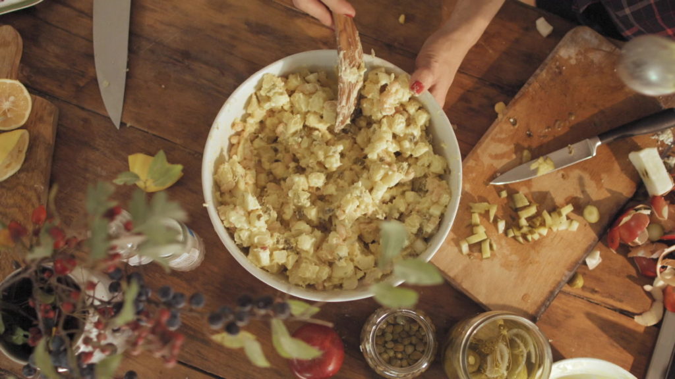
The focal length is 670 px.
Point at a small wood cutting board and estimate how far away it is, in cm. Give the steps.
Position in the image: (541, 131)
Opposite edges: (486, 307), (610, 43)
Size in the image = √((610 - 486)² + (307 - 43)²) = 292 px
True size ≈ 34.0 cm
Distance from the camera = focal length · true size / size in the image = 670 · 34.0 / 292 = 78.0 cm
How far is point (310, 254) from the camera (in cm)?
69.0
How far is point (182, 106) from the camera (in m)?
0.778
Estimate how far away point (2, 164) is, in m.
0.738
